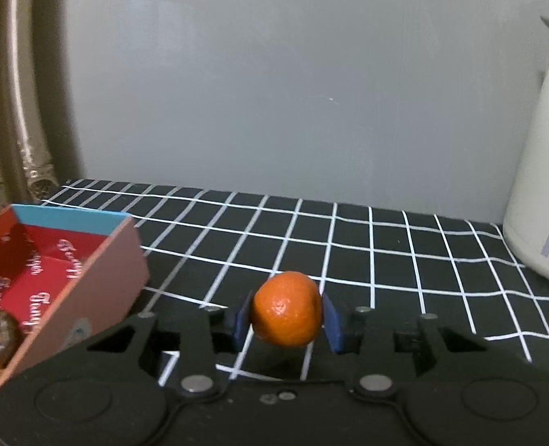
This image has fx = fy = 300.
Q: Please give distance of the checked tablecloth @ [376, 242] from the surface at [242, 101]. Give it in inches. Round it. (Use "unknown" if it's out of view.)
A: 9
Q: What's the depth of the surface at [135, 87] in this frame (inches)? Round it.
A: 15
